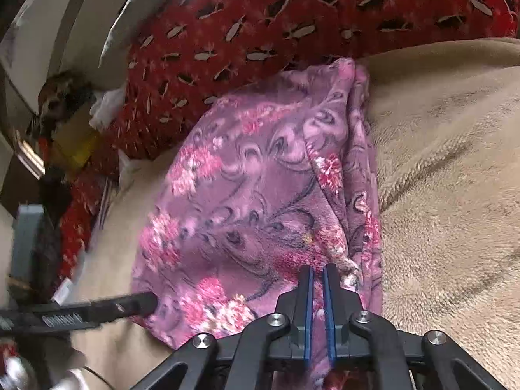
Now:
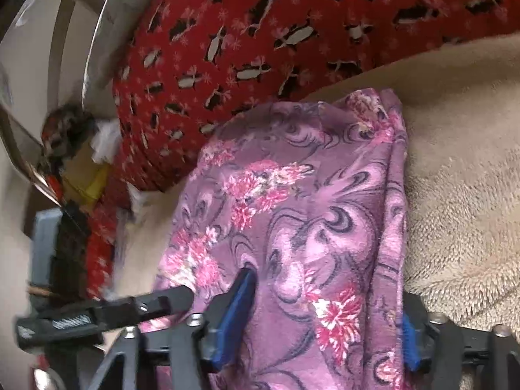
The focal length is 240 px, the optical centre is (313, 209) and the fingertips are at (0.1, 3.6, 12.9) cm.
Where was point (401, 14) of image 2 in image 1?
[383, 24]
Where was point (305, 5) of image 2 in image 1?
[312, 9]
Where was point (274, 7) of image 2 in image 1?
[288, 7]
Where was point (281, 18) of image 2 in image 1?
[292, 15]
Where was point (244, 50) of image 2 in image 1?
[257, 36]
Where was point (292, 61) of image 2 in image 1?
[294, 50]
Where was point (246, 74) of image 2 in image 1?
[255, 56]
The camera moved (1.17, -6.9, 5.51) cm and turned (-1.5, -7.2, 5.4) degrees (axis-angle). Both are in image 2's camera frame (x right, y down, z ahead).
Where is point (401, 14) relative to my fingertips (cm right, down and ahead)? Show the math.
Same point in image 1: (383, 24)
Lens distortion: too large to triangulate
Depth by eye ≈ 16.5 cm
Right of the camera ≈ 8.7 cm
Down from the camera ≈ -19.1 cm
Offset = (right, down, depth) - fingertips = (8.7, -19.1, 16.5) - (0.1, 3.6, 12.9) = (8.6, -22.7, 3.6) cm
Between the fingers? no
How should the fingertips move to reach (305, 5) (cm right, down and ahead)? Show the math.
Same point in image 1: (312, 9)
Lens distortion: too large to triangulate
Depth by eye ≈ 18.0 cm
Right of the camera ≈ -0.9 cm
Down from the camera ≈ -20.9 cm
Offset = (right, down, depth) - fingertips = (-0.9, -20.9, 18.0) - (0.1, 3.6, 12.9) = (-1.0, -24.5, 5.1) cm
Between the fingers? no
